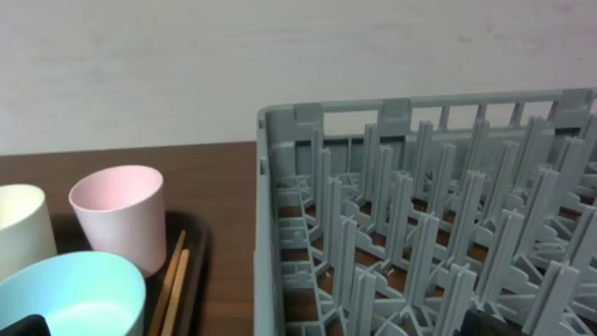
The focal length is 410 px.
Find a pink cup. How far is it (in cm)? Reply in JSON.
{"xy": [116, 196], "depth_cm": 37.6}
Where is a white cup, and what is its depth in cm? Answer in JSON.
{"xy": [4, 234], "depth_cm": 30.2}
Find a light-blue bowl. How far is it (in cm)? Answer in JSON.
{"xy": [82, 288], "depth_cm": 33.5}
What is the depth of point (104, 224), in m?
0.326
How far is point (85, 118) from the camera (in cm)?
61.8
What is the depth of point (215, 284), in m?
0.354
